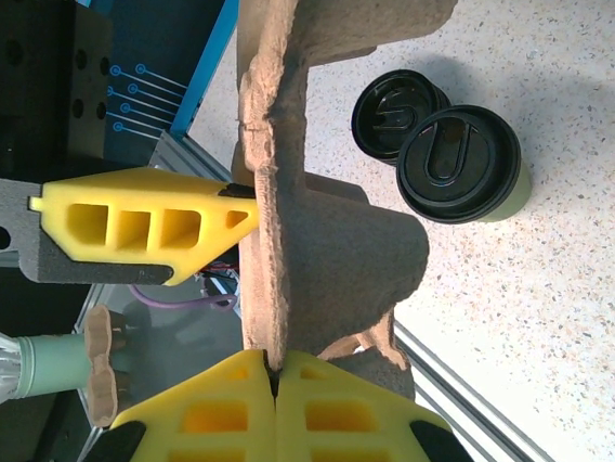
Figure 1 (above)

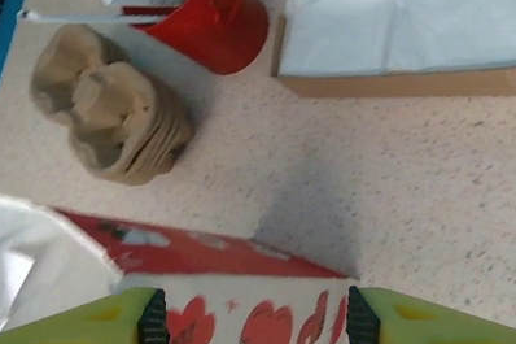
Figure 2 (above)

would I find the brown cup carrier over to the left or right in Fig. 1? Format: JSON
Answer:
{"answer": "left"}
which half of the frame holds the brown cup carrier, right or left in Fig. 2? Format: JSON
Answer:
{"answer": "left"}
